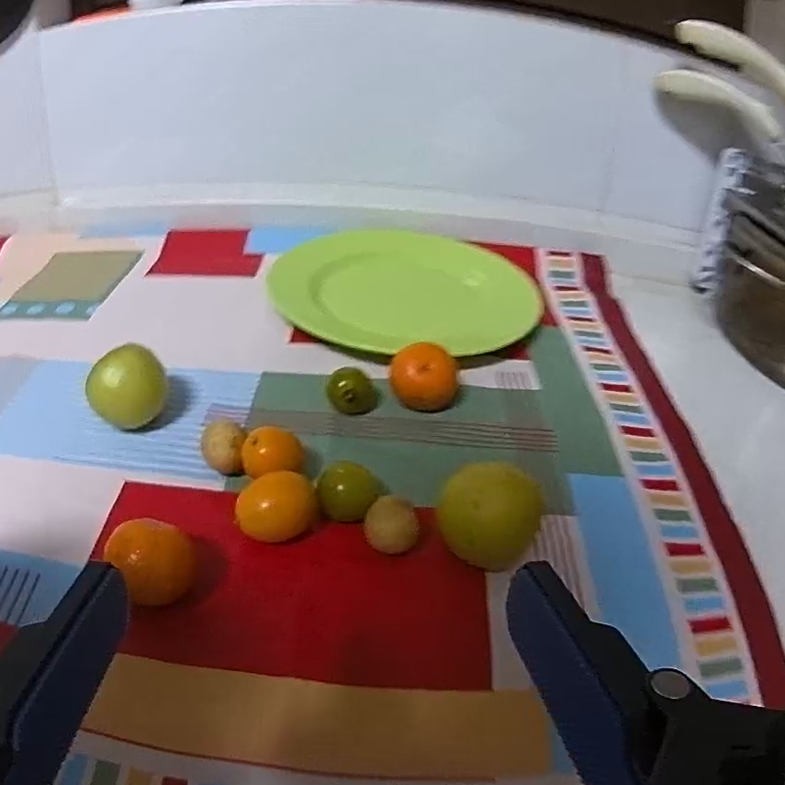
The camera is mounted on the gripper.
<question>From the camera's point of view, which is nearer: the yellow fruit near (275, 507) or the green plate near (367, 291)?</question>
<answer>The yellow fruit</answer>
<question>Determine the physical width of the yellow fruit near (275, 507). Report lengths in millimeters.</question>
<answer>37 mm</answer>
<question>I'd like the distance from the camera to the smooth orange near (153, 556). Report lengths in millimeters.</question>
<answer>219 mm</answer>
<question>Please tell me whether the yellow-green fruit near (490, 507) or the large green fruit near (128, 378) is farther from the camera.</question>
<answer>The large green fruit</answer>
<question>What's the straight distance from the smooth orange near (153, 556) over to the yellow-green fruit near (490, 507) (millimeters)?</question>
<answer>142 mm</answer>
